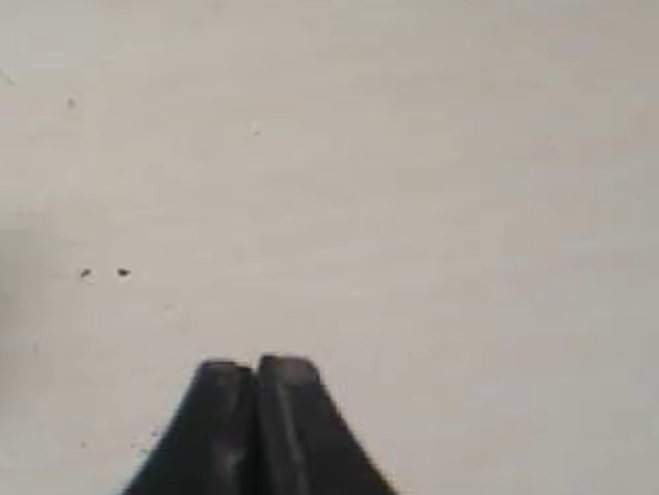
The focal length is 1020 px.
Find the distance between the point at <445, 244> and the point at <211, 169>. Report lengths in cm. 11.7cm
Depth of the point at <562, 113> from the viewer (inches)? 18.6in
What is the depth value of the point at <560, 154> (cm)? 44.8cm
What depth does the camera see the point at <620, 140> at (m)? 0.452m
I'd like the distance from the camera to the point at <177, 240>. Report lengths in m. 0.425m
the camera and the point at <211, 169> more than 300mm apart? yes
